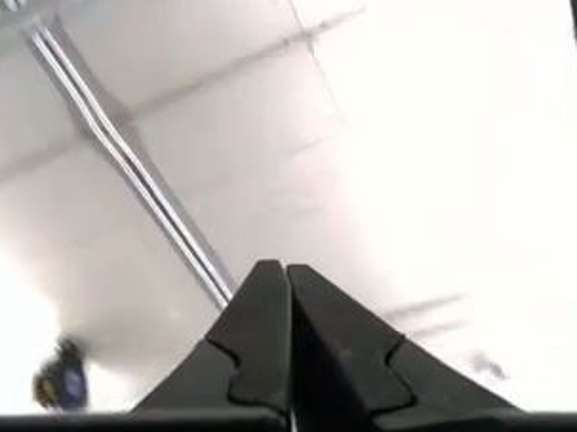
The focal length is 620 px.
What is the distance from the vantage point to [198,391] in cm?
6.3

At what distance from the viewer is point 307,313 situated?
0.086m

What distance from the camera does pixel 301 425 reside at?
9.3 cm

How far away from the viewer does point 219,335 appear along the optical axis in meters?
0.077

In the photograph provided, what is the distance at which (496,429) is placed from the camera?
40 millimetres
